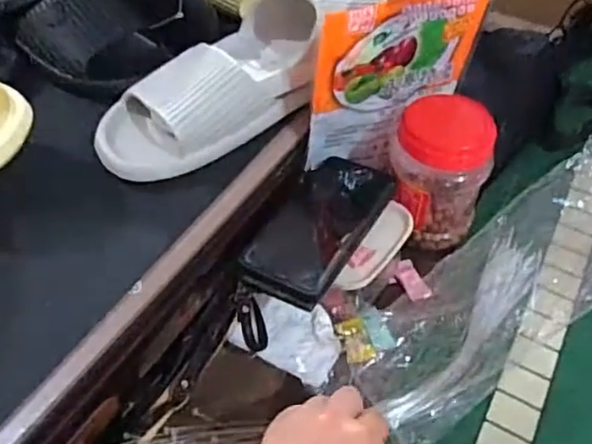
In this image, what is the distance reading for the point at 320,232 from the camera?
26.08 inches

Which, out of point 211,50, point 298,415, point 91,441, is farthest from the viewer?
point 211,50

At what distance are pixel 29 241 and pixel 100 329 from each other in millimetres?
96

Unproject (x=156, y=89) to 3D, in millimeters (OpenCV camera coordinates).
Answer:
(-122, -118, 547)

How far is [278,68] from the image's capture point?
22.24 inches

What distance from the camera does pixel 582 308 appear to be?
569 mm

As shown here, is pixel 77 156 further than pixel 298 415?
Yes

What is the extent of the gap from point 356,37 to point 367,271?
197mm

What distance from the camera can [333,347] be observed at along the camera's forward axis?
0.545 m

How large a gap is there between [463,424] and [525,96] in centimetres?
41.1

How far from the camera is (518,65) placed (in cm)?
73.0

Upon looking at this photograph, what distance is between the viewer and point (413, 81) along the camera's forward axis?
585mm

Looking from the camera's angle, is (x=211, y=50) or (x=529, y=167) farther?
(x=529, y=167)

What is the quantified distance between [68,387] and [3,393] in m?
0.038

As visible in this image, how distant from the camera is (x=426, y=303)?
56.5 centimetres

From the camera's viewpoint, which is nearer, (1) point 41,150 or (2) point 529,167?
(1) point 41,150

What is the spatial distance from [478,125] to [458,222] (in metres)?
0.102

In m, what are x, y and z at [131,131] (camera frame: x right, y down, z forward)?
(-0.143, -0.080, 0.546)

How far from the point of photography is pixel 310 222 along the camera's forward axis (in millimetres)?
656

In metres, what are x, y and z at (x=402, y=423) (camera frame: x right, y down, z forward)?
(0.083, 0.154, 0.483)

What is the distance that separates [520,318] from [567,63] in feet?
1.398

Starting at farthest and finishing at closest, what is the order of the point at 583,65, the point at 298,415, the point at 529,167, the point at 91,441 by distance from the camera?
the point at 583,65 → the point at 529,167 → the point at 91,441 → the point at 298,415

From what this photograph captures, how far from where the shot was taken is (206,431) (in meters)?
0.500
